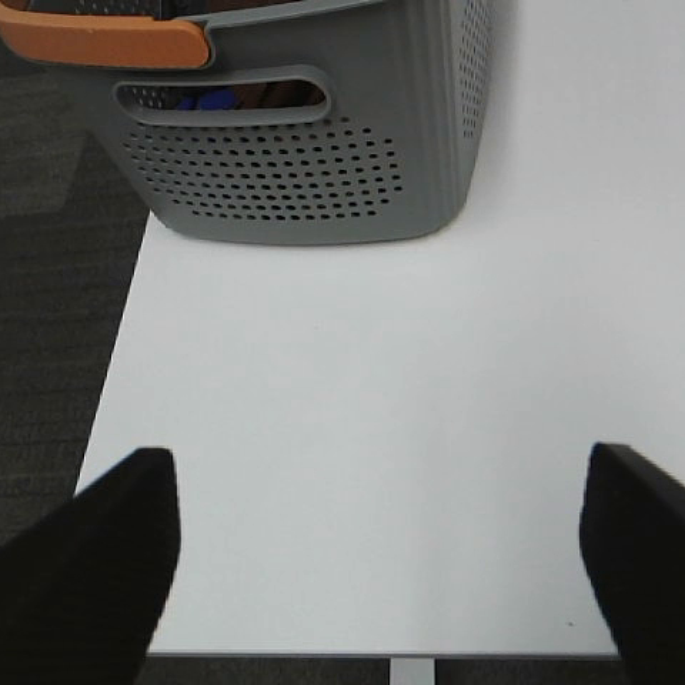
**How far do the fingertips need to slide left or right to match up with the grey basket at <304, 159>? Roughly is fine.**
Left: 41 mm.

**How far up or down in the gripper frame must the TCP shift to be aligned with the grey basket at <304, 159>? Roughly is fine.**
Up: 7 mm.

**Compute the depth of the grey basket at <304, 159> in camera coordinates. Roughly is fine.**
425 mm.

